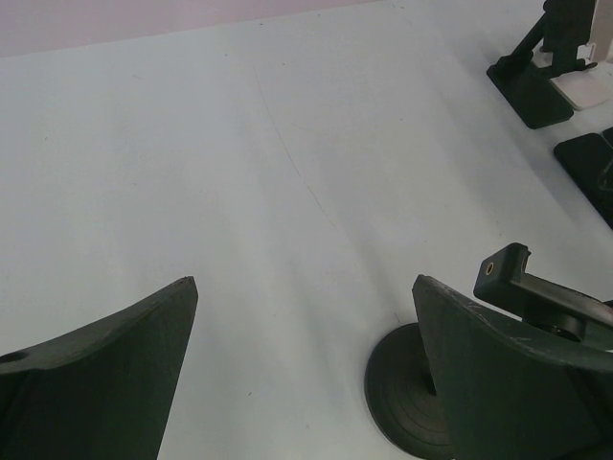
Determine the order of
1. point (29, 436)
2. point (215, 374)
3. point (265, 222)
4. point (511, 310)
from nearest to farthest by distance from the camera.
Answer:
point (29, 436), point (511, 310), point (215, 374), point (265, 222)

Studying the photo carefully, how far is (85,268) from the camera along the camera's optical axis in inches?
14.17

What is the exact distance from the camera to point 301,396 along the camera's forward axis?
12.74 inches

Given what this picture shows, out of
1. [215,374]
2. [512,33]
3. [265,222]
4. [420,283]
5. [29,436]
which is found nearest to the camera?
[29,436]

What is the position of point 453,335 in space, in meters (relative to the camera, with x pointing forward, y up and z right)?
(0.109, -0.030, 0.042)

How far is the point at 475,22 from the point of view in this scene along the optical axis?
0.573 m

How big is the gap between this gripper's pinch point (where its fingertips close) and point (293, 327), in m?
0.212

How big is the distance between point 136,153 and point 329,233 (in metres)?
0.238

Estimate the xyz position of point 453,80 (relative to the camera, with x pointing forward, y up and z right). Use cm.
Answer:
(51.2, 21.0, 19.8)

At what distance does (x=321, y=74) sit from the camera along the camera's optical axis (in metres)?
0.500

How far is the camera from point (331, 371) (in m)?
0.334

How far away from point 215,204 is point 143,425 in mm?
317

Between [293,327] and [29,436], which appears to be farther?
[293,327]

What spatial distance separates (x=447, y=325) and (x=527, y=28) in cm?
64.9

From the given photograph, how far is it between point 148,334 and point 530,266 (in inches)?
15.85

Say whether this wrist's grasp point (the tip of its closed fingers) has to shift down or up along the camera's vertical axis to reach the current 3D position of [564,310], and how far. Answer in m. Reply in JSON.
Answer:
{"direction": "down", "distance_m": 0.020}

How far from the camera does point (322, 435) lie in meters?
0.311

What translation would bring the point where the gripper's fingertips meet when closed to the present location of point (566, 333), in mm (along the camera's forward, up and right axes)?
(30, -31, 126)

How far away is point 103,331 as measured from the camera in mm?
91

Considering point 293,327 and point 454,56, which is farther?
point 454,56

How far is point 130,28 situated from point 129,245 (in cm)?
31.7

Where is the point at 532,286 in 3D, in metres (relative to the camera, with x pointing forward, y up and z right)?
(0.181, -0.026, 0.109)

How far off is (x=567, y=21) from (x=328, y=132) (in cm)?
30.0

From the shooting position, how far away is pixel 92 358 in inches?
3.06

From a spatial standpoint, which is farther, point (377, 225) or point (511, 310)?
point (377, 225)

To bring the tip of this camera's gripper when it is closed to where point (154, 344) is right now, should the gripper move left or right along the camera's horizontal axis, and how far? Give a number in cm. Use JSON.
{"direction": "left", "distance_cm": 4.3}

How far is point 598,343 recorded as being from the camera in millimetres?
179
